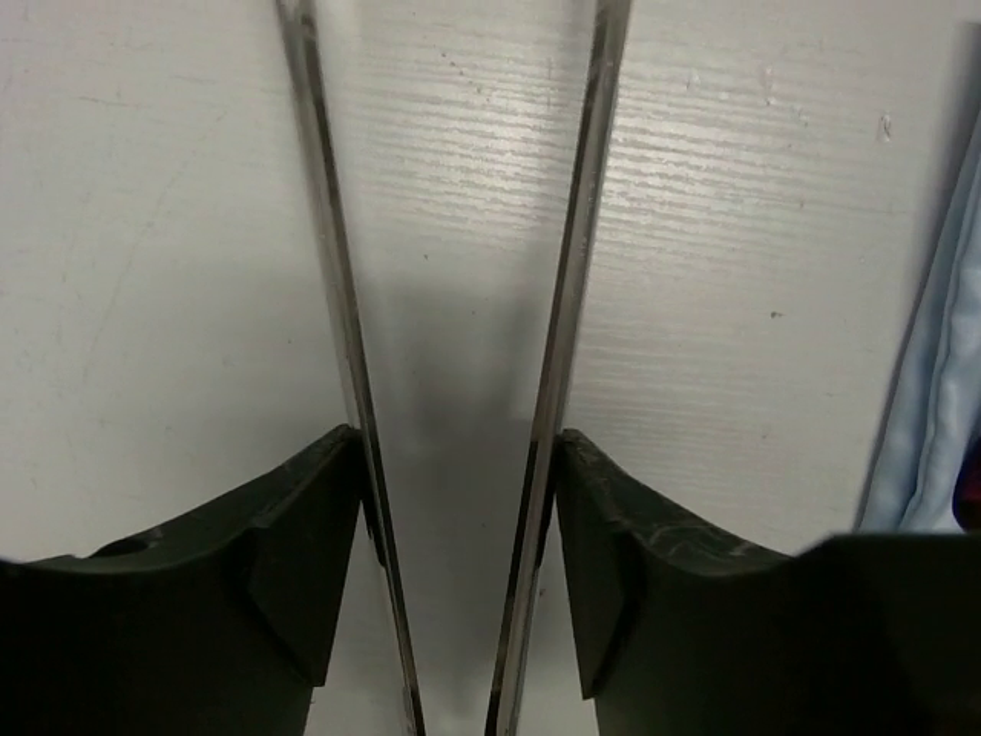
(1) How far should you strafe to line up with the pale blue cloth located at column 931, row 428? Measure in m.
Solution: 0.125 meters right
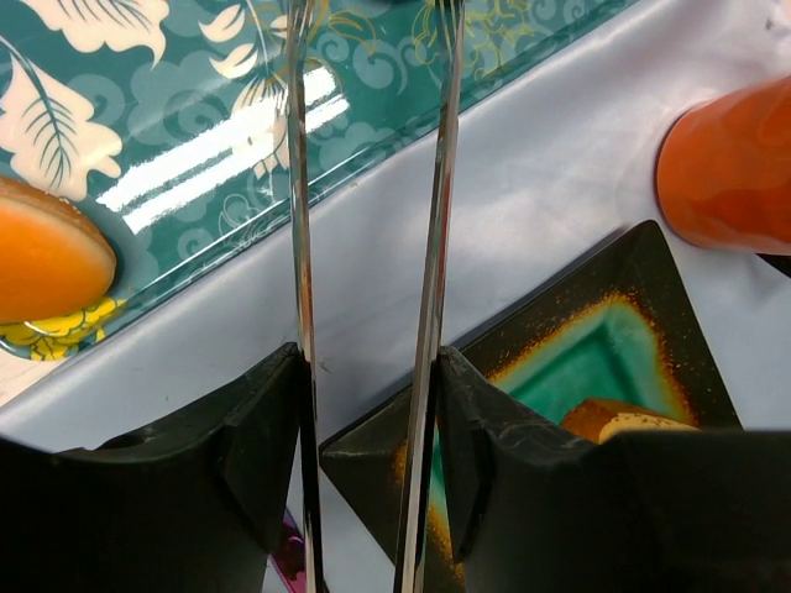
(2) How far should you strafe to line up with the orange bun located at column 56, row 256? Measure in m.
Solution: 0.110 meters left
